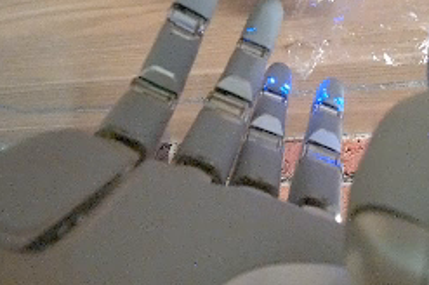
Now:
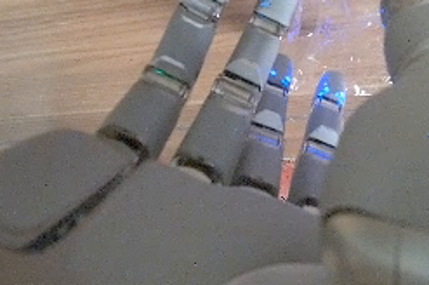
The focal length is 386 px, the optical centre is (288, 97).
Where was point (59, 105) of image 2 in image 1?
[80, 70]
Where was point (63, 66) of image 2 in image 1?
[82, 26]
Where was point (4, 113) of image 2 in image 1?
[26, 79]
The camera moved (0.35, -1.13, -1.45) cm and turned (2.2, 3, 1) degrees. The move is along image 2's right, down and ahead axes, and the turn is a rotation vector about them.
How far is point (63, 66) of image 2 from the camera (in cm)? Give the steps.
In image 1: (82, 26)
Lens distortion: small, but non-square pixels can throw off triangulation
Depth ≈ 25.2 cm
